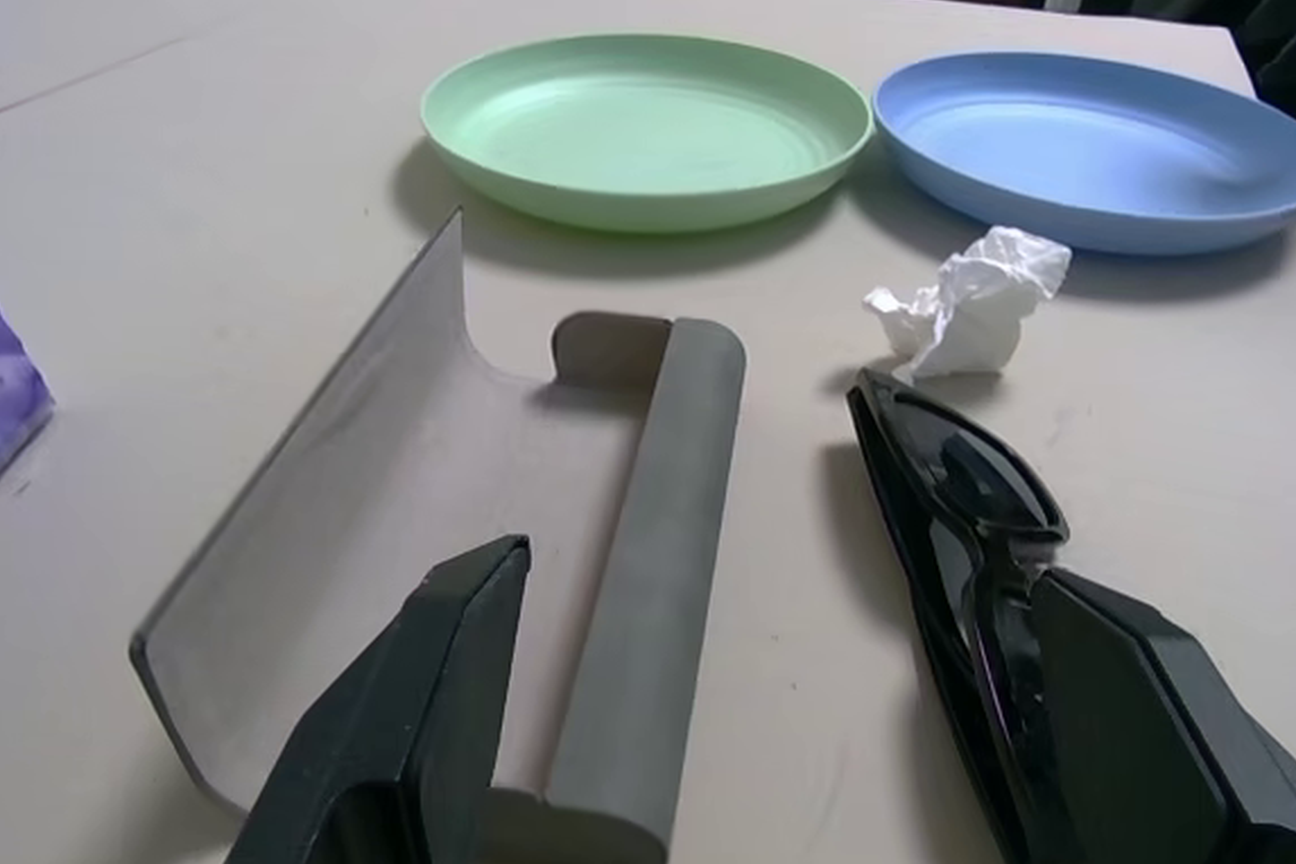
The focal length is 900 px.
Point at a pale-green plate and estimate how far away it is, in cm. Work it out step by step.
Pixel: (598, 132)
Endpoints: (428, 133), (869, 133)
Span in the image = 869 − 428 = 441 px
Actual span ≈ 18.3 cm
Depth = focal length × actual span / span in the image = 900 × 18.3 / 441 = 37.3 cm
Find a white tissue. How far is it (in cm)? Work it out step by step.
Pixel: (960, 324)
Endpoints: (894, 352), (1069, 261)
Span in the image = √((1069 − 894)² + (352 − 261)²) = 197 px
Actual span ≈ 5.8 cm
Depth = focal length × actual span / span in the image = 900 × 5.8 / 197 = 26.5 cm
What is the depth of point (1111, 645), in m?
0.102
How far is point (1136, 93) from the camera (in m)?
0.441
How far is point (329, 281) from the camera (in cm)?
32.2
